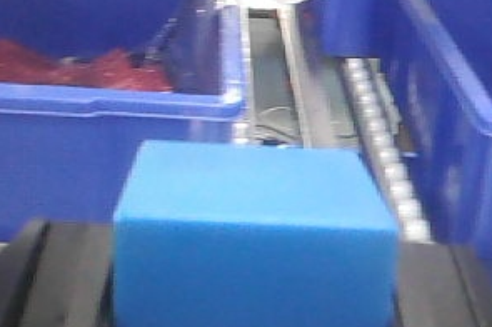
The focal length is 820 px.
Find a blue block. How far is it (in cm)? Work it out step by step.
Location: (256, 259)
Edges: (116, 304), (391, 307)
Span in pixels = sqrt((391 - 116)**2 + (307 - 304)**2) = 275 px
Physical span ~ 3.3 cm
Depth = focal length * physical span / span in pixels = 820 * 3.3 / 275 = 9.8 cm
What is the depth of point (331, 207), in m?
0.097
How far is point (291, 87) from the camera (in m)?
1.031
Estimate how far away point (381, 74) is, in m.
1.133
